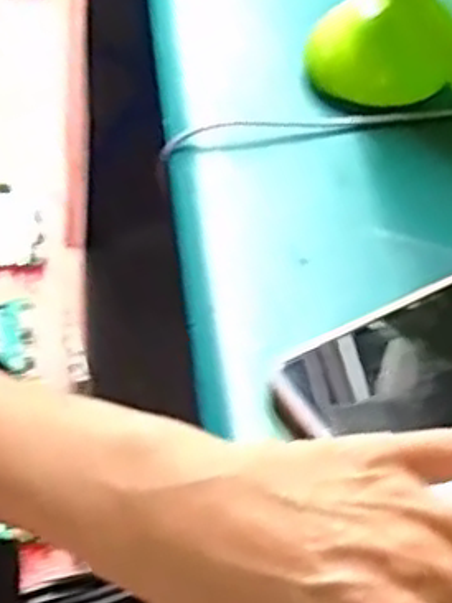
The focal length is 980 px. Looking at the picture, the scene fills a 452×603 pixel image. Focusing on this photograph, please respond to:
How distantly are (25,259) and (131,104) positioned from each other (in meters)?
0.960

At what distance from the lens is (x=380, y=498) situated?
262 millimetres

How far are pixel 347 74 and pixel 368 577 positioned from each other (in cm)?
44.0

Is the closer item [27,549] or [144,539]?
[144,539]

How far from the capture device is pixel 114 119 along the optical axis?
144.4cm

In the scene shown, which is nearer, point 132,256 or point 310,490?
point 310,490

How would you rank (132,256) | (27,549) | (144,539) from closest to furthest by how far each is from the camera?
1. (144,539)
2. (27,549)
3. (132,256)

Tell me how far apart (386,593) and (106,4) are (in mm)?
1158

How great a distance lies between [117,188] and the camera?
1.535 meters

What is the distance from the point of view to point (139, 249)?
5.297ft

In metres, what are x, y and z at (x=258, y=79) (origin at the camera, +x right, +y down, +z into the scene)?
(0.034, -0.247, 1.137)

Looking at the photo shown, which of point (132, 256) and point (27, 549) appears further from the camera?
point (132, 256)

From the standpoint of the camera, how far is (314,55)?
622 millimetres

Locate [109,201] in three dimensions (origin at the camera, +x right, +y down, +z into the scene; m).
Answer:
(-0.184, -0.155, 1.550)

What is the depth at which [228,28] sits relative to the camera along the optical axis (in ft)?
3.599

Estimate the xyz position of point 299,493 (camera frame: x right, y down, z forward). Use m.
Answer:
(0.020, 0.052, 0.262)

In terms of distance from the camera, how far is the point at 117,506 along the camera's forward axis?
258mm

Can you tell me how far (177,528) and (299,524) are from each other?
0.032 metres

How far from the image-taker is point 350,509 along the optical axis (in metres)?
0.259

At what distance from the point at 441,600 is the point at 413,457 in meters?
0.041

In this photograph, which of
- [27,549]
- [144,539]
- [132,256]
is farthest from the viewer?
[132,256]

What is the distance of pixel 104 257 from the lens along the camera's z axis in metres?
1.623

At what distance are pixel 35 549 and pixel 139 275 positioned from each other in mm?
1265
